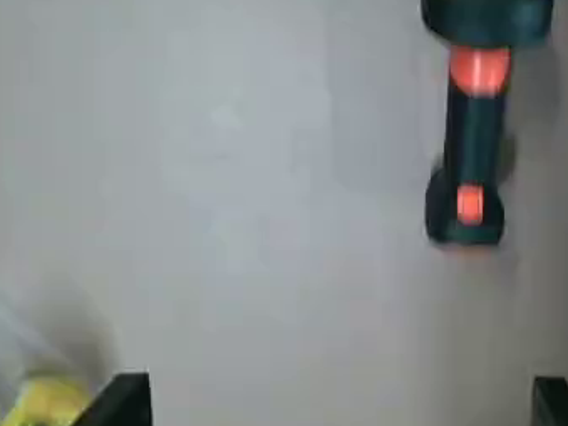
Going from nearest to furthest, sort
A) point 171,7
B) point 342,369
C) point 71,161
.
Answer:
point 171,7
point 71,161
point 342,369

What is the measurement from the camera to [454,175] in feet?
1.231

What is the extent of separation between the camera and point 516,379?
0.503 metres

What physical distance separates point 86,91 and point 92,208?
0.087 metres

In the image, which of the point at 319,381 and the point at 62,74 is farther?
the point at 319,381

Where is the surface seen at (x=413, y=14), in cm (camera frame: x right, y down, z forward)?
(8.2, -12.6, 40.0)

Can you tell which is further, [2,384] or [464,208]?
[2,384]

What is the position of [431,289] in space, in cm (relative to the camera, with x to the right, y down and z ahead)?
(11.1, 5.7, 48.0)

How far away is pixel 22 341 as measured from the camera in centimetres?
55.2

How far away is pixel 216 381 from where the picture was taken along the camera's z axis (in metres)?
0.543

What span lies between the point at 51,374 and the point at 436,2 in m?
0.428

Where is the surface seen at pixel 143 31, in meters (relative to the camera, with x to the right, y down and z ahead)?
(-0.090, -0.118, 0.432)

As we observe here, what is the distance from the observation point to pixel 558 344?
484 millimetres

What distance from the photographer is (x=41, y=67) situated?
1.488 feet

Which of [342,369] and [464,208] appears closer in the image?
[464,208]

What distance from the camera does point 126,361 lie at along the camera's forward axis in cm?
54.6

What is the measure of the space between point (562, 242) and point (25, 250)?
395 millimetres

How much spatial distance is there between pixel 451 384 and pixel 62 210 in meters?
0.324

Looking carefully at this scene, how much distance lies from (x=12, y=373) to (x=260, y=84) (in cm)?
32.1

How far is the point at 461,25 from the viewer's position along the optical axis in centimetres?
31.4

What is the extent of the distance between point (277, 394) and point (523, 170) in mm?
267

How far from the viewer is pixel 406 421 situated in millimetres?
534

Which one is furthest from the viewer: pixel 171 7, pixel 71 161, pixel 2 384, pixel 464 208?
pixel 2 384
